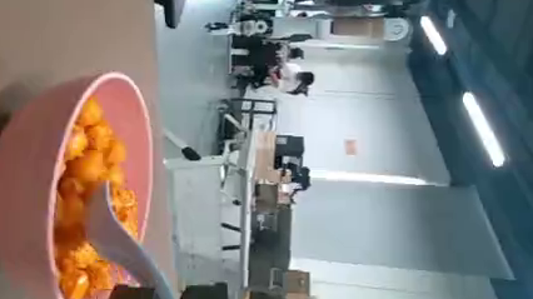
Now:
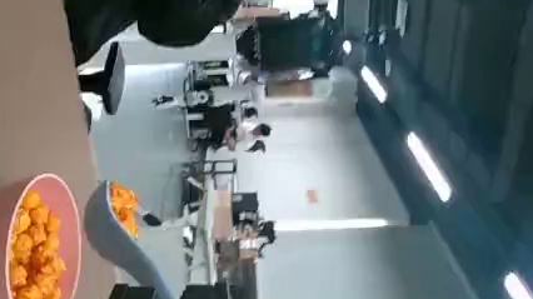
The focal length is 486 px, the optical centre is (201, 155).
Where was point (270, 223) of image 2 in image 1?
[306, 170]
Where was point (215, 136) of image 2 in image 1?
[257, 75]
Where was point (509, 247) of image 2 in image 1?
out of view
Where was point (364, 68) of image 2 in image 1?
[424, 17]
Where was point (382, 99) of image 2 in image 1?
[441, 52]
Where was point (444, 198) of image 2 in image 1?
[497, 164]
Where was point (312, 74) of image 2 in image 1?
[385, 12]
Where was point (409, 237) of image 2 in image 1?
[447, 199]
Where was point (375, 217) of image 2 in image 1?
[415, 175]
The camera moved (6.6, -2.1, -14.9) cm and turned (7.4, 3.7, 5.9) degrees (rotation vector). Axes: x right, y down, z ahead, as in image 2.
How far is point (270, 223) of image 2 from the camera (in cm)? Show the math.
Same point in image 1: (306, 170)
Lens distortion: small
With the camera's turn undone = (306, 170) rotated by (-7.4, -3.7, -5.9) degrees = (279, 223)
Parallax in x = 279 - 270 = 9 px, too small to triangulate
Estimated depth ≈ 518.3 cm
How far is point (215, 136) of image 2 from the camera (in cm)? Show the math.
Same point in image 1: (257, 75)
Lens distortion: small
With the camera's turn undone = (257, 75) rotated by (-7.4, -3.7, -5.9) degrees = (220, 135)
Parallax in x = 220 - 215 = 5 px, too small to triangulate
Estimated depth ≈ 735.7 cm
